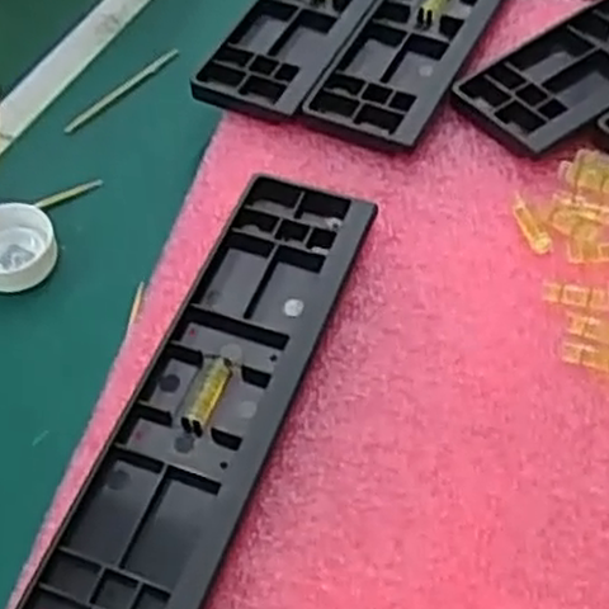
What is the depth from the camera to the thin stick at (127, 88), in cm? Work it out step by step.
Opposite edges: (64, 132), (178, 50)
True span across the line of sight ≈ 5.6 cm
Span in pixels = √((178 - 64)² + (132 - 50)²) = 140 px
Focal length ≈ 930 px
Distance from the camera = focal length · true span / span in pixels = 930 · 5.6 / 140 = 37.2 cm
